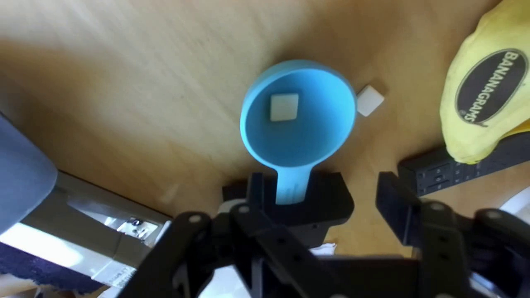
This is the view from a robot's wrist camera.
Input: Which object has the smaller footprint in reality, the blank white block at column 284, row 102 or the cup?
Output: blank white block
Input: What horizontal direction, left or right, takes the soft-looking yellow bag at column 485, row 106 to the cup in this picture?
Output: left
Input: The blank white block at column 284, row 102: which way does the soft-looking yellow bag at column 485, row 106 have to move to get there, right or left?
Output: left
